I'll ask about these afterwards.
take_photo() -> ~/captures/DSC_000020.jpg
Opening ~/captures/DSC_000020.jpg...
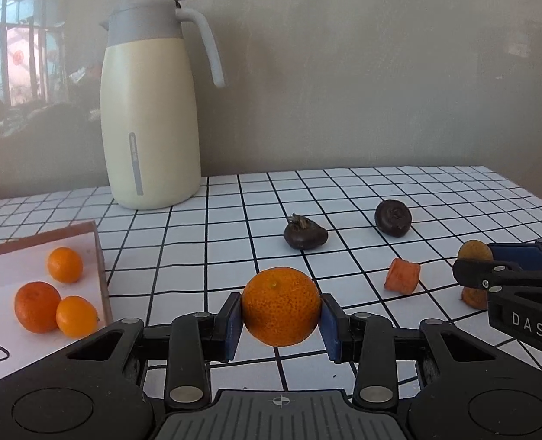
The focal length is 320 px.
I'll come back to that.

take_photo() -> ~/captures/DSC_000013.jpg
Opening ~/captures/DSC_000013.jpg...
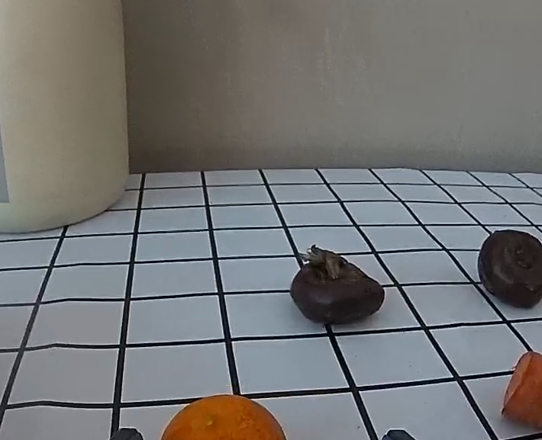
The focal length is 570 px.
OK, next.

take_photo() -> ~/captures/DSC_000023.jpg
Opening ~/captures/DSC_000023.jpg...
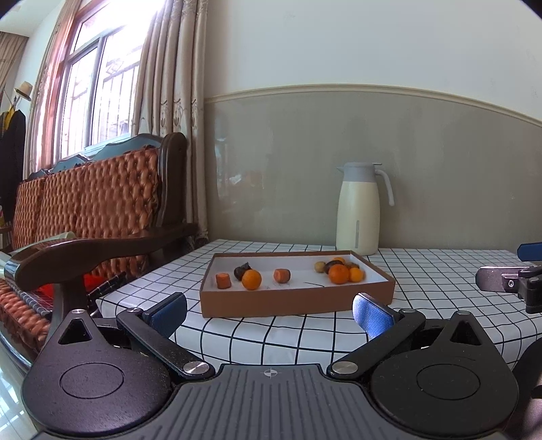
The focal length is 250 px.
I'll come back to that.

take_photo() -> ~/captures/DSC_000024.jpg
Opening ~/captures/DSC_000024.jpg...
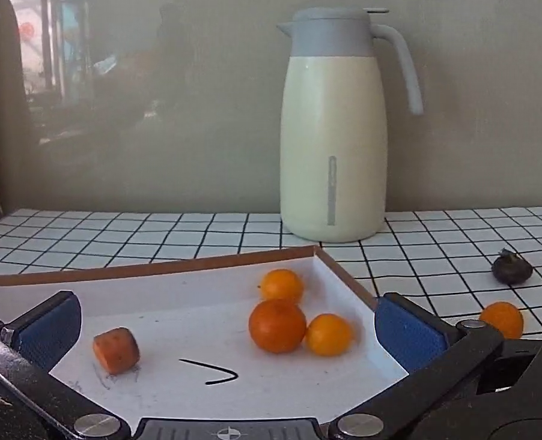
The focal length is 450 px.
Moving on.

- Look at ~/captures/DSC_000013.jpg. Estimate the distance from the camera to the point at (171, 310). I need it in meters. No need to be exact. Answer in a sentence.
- The range from the camera to the point at (171, 310) is 0.28 m.
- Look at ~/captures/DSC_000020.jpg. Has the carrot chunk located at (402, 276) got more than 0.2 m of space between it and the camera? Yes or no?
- yes
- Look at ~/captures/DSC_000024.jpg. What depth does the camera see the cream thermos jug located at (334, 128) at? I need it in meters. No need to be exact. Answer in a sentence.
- The distance from the camera to the cream thermos jug located at (334, 128) is 0.49 m.
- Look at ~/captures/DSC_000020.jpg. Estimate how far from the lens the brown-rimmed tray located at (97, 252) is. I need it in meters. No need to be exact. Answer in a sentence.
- From the look of it, the brown-rimmed tray located at (97, 252) is 0.24 m from the camera.
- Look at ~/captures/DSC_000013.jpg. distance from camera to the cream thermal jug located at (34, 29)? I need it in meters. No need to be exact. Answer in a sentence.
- The depth of the cream thermal jug located at (34, 29) is 0.31 m.
